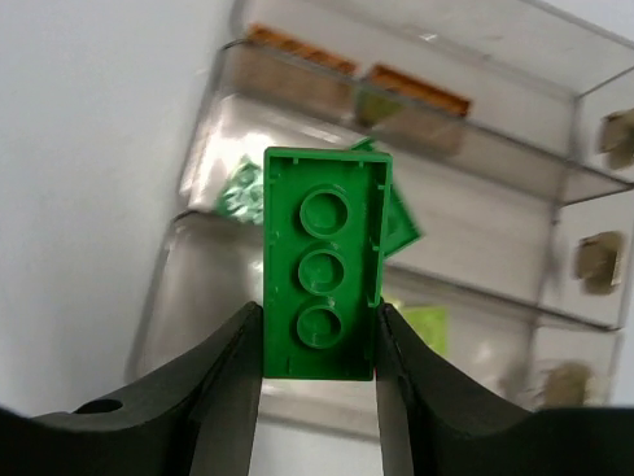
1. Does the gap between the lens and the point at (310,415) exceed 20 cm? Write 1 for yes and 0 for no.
1
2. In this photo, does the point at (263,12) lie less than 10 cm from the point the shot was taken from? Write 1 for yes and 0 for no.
0
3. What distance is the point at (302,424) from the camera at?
27.8 cm.
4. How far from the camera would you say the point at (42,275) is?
25.8 cm.
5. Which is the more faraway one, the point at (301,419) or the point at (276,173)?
The point at (301,419).
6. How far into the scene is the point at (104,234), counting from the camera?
26.7 cm.
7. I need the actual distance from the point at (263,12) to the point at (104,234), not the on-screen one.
15.2 cm.
